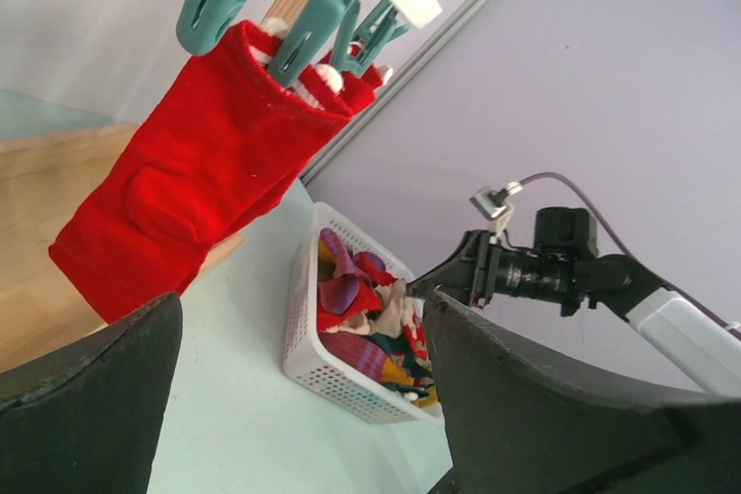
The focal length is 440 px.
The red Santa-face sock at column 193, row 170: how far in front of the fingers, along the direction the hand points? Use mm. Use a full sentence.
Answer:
Looking down the gripper's axis, the fingertips are behind the red Santa-face sock at column 193, row 170 by 100 mm.
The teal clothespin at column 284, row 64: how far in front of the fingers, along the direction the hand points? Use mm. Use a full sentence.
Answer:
Looking down the gripper's axis, the fingertips are behind the teal clothespin at column 284, row 64 by 111 mm.
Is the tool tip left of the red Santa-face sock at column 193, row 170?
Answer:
No
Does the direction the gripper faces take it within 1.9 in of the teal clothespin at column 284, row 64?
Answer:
Yes
